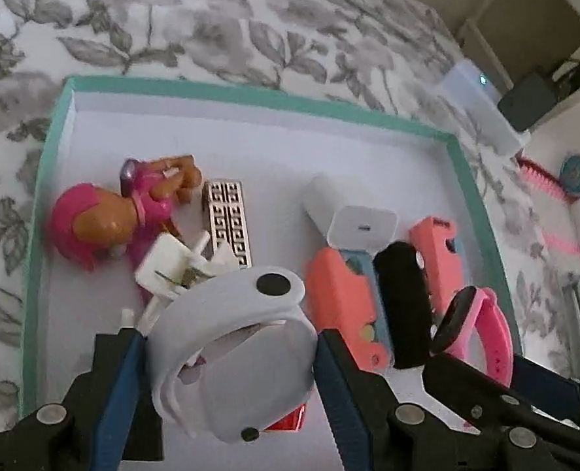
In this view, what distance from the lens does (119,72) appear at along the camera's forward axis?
24.0 centimetres

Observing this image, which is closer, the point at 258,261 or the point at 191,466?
the point at 191,466

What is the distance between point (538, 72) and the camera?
1.051 feet

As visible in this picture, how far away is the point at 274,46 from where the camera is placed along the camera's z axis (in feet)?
0.996

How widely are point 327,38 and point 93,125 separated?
236 mm

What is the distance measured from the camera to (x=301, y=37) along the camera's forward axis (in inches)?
12.31

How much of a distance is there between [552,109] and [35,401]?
470 millimetres

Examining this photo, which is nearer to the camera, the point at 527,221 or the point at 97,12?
the point at 97,12

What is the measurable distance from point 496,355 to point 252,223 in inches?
5.99

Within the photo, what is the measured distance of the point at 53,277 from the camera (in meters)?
0.171

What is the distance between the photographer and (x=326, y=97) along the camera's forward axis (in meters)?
0.306

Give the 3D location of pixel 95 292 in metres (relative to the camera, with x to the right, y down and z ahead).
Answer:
(-0.093, 0.028, 0.177)

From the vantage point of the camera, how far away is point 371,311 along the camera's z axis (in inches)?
8.20

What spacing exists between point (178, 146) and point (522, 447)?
225 millimetres

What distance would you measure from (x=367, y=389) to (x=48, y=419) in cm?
7.1

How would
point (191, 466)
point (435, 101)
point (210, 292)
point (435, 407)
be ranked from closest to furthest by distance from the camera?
point (210, 292) → point (191, 466) → point (435, 407) → point (435, 101)

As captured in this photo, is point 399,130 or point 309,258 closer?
point 309,258

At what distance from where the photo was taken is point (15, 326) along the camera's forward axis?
0.156m

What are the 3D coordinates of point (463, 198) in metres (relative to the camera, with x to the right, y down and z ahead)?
(0.137, -0.028, 0.294)

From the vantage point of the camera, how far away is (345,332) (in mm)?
196

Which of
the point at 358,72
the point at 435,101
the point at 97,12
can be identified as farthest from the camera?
the point at 435,101

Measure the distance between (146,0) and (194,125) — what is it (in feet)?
0.489

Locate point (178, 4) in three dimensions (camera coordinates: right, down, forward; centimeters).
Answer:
(-8.8, -19.9, 29.4)
